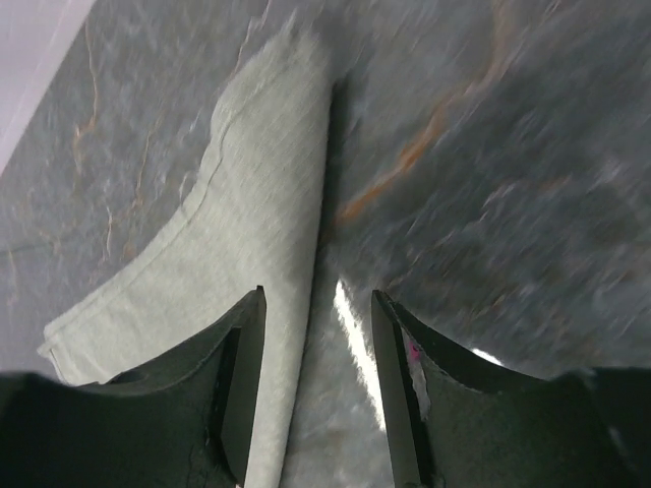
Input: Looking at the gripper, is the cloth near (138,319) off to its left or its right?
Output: left
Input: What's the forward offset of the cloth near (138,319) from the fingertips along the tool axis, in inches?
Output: 2.7 inches
